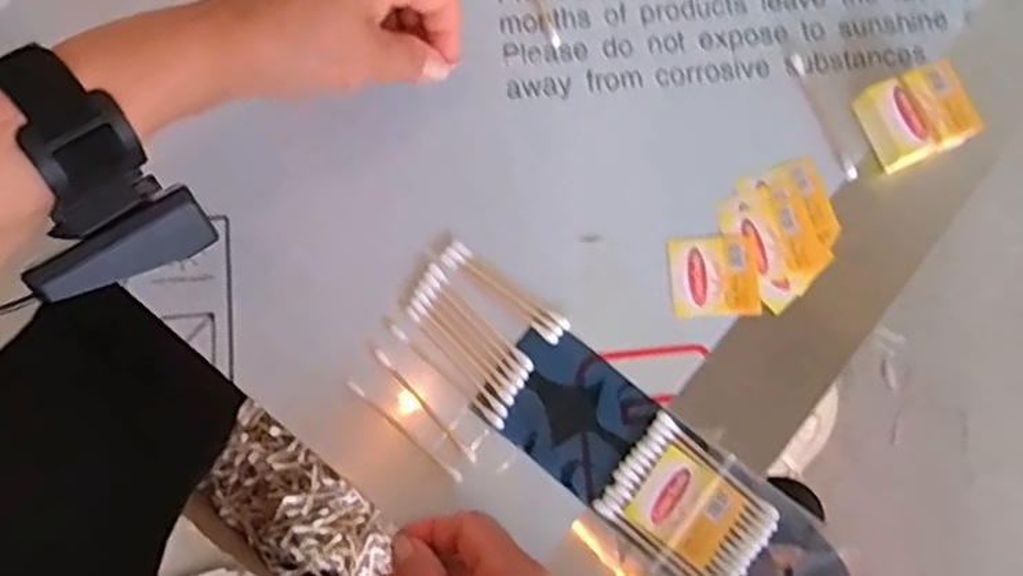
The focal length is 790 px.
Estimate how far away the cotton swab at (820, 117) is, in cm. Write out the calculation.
Opposite edges: (791, 53), (854, 180)
Real size ≈ 7.4 cm
Size in pixels = √((854 - 791)² + (180 - 53)²) = 142 px
Depth = focal length × real size / size in pixels = 790 × 7.4 / 142 = 41.2 cm
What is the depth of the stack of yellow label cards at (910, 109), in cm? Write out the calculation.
Opposite edges: (866, 138), (965, 89)
Real size ≈ 5.6 cm
Size in pixels = √((965 - 866)² + (138 - 89)²) = 110 px
Depth = focal length × real size / size in pixels = 790 × 5.6 / 110 = 40.2 cm
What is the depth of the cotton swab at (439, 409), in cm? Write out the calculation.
Opposite edges: (373, 347), (474, 457)
Real size ≈ 7.3 cm
Size in pixels = √((474 - 373)² + (457 - 347)²) = 149 px
Depth = focal length × real size / size in pixels = 790 × 7.3 / 149 = 38.7 cm
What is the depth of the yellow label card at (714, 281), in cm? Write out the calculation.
Opposite edges: (669, 275), (755, 275)
Real size ≈ 4.4 cm
Size in pixels = 755 - 669 = 86 px
Depth = focal length × real size / size in pixels = 790 × 4.4 / 86 = 40.4 cm
